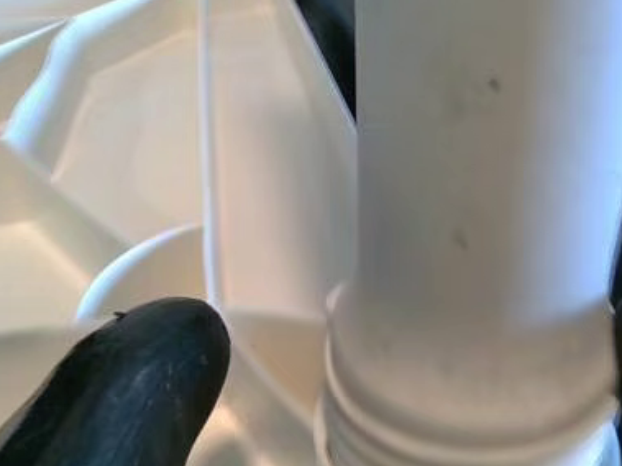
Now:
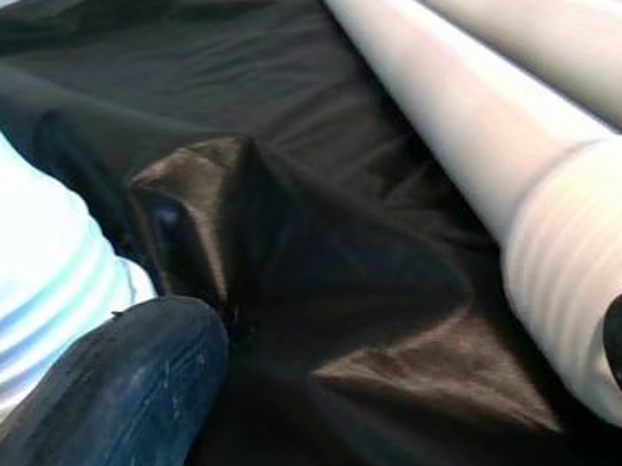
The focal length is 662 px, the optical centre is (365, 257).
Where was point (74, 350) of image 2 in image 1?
on the gripper
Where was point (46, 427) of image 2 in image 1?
on the gripper
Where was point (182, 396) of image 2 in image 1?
on the gripper
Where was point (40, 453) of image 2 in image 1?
on the gripper
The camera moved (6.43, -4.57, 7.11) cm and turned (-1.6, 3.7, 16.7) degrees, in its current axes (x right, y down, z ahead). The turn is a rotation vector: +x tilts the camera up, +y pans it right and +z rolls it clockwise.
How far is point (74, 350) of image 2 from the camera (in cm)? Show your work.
Match in image 1: it moves with the camera, so can't triangulate
Depth by eye ≈ 7.8 cm
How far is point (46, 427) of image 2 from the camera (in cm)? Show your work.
Match in image 1: it moves with the camera, so can't triangulate
Depth by eye ≈ 6.4 cm
